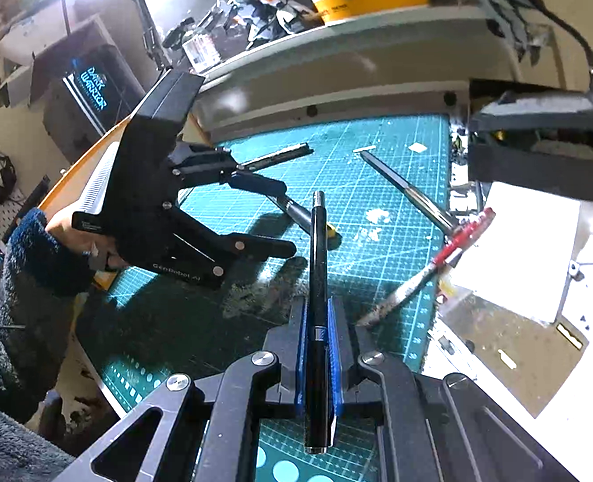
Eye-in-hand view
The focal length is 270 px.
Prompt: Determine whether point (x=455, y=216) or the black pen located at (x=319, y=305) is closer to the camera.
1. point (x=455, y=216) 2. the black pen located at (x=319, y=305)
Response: 2

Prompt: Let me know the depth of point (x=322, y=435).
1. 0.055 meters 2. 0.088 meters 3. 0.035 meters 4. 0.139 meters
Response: 2

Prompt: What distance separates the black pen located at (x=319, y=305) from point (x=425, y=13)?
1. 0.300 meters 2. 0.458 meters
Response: 1

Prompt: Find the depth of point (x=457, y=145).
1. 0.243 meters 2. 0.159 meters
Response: 1

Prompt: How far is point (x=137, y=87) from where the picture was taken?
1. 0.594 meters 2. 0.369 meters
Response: 1

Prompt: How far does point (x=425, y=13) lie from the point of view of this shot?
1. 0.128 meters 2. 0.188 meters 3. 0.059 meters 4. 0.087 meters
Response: 2

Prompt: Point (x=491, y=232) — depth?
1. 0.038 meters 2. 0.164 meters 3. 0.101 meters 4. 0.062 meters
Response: 2

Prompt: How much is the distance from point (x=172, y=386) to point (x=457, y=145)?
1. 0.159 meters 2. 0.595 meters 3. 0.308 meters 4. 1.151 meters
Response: 3

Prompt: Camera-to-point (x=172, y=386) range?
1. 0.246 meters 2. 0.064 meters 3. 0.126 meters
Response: 2

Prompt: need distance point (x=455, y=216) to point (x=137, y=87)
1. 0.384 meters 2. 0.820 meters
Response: 2

